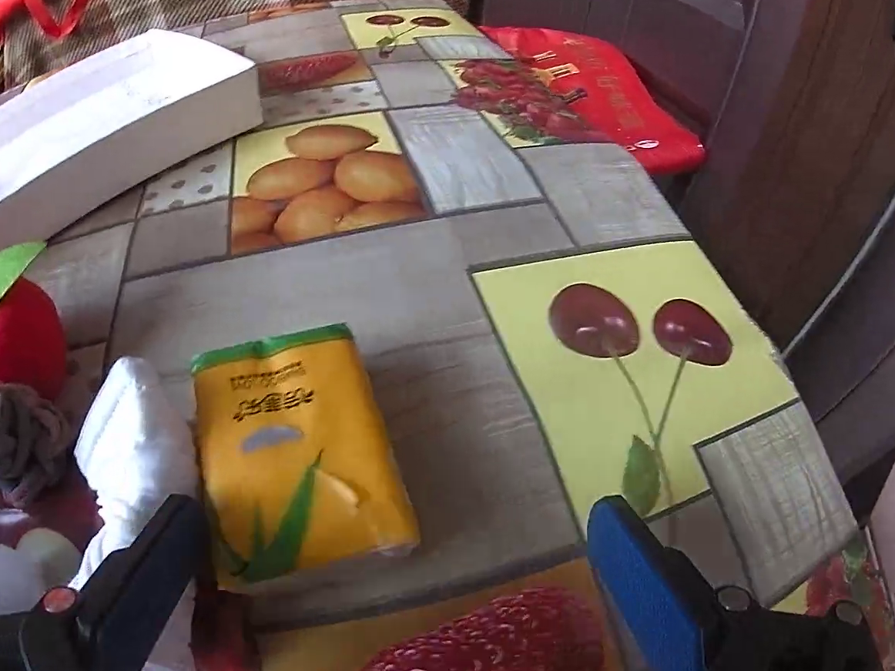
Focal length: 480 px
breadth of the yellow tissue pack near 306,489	51mm.
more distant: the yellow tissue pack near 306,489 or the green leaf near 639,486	The green leaf.
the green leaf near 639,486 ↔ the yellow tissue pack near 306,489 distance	109mm.
